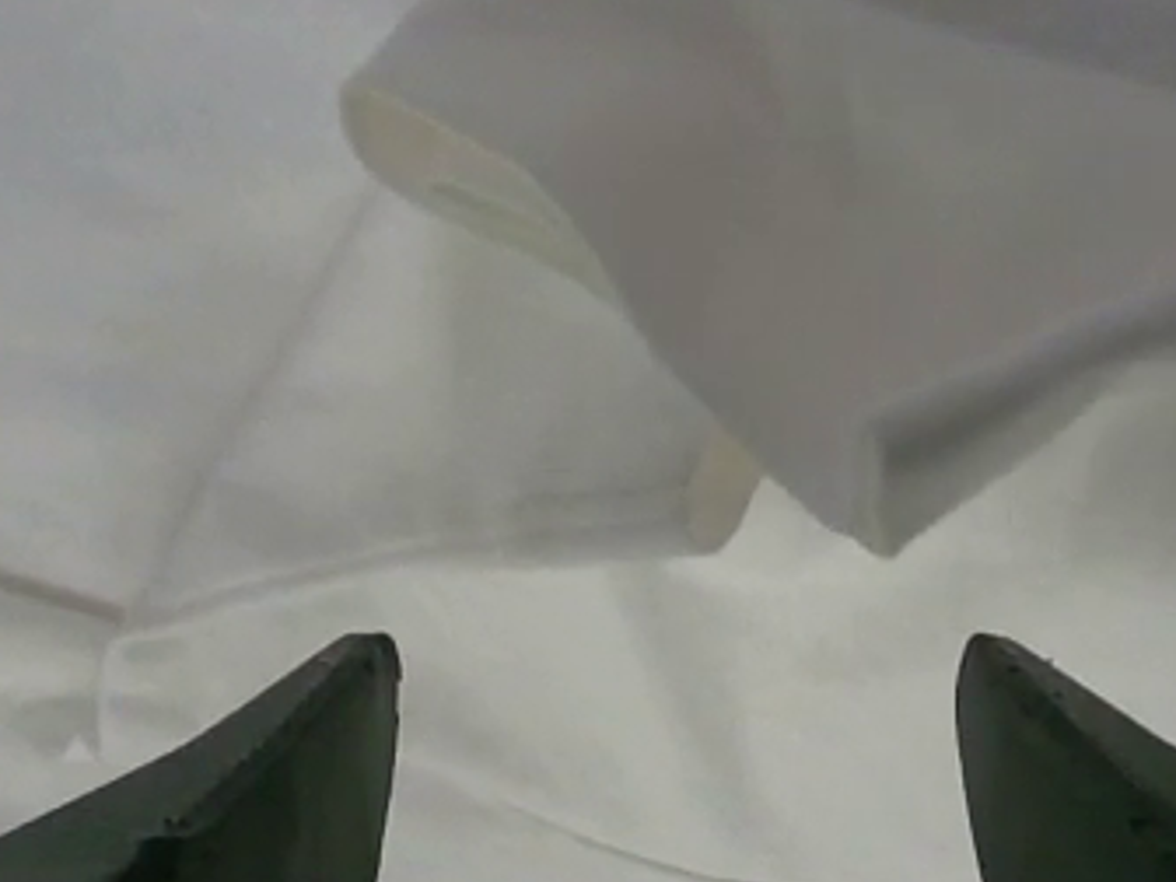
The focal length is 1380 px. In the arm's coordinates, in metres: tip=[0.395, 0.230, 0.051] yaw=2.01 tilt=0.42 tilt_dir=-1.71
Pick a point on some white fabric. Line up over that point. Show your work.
White fabric: at (19, 386)
Going straight down, the gripper lands at: (771, 485)
Error right in the image ≈ -0.128 m
Error up in the image ≈ -0.015 m, ignoring height (the point only appears above the landing spot because of the viewpoint)
Image right, in the arm's axes = (cos(yaw), sin(yaw)) = (cos(2.01), sin(2.01)) = (-0.425, 0.905)
Image up, in the arm's axes = (-sin(yaw), cos(yaw)) = (-0.905, -0.425)
Move = error right * image right + error up * image up = -0.128 * (-0.425, 0.905) + (-0.015) * (-0.905, -0.425) = (0.068, -0.109) m
Target = tip + move = (0.395, 0.230) + (0.068, -0.109) = (0.463, 0.121) m
Distance to move = sqrt(0.068^2 + (-0.109)^2) = 0.128 m
Lined up to begin with (within 0.02 m)? 0.128 >= 0.02, so no
